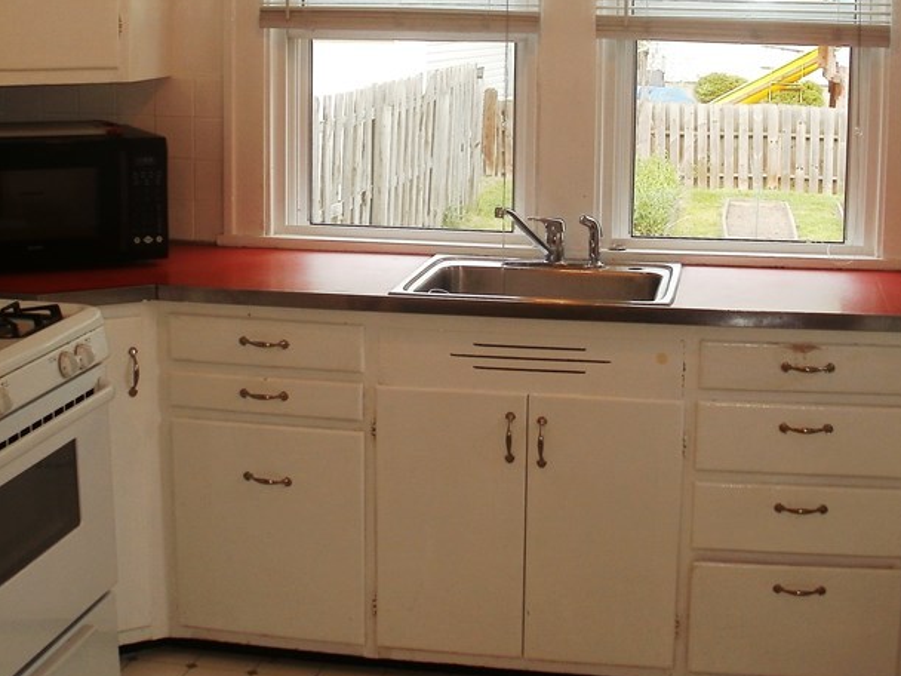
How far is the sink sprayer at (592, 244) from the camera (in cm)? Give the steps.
Endpoints: (588, 215), (598, 266)
Actual span: about 12.8 cm
Span in pixels = sqrt((598 - 588)^2 + (266 - 215)^2) = 52 px
Focal length: about 1580 px
Depth = focal length * actual span / span in pixels = 1580 * 12.8 / 52 = 388.9 cm
